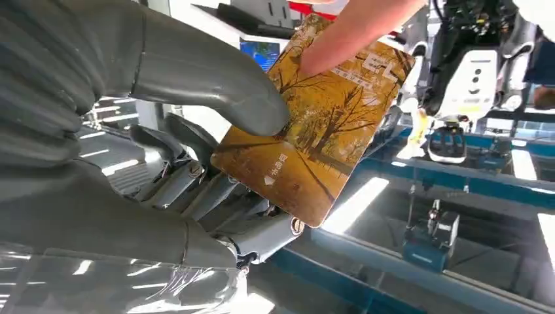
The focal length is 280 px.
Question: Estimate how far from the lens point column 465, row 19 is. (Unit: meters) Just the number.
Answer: 1.46

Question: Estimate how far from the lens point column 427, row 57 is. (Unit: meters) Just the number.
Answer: 1.55

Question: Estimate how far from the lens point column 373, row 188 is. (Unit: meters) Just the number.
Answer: 3.32

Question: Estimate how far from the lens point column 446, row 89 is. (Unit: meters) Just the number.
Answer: 1.51

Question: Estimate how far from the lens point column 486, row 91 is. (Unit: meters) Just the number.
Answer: 1.48

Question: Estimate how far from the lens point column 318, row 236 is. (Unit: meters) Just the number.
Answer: 2.57

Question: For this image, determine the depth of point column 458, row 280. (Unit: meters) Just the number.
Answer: 1.91

